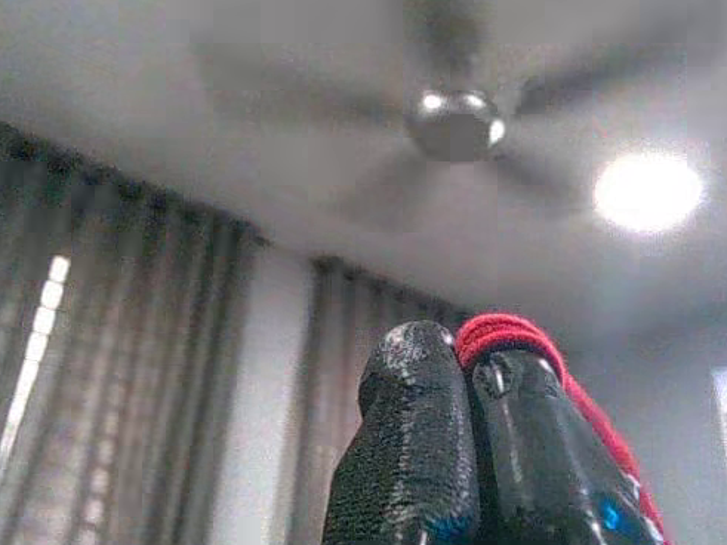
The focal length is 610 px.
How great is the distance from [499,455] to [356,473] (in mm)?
15

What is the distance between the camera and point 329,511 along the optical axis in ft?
0.198

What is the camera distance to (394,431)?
2.50 inches

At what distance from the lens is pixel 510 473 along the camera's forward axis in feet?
0.193

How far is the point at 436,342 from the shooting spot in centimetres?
8.2

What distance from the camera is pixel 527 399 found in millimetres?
68

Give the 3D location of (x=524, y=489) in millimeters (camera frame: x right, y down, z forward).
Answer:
(16, 21, 56)

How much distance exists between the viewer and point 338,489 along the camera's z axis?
6.1 centimetres

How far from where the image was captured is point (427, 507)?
5.4cm

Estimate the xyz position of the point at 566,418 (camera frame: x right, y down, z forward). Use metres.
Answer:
(0.022, 0.016, 0.064)

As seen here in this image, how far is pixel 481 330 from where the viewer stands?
0.085m

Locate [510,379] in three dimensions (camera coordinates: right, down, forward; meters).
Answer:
(0.018, 0.014, 0.073)

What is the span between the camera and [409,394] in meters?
0.070
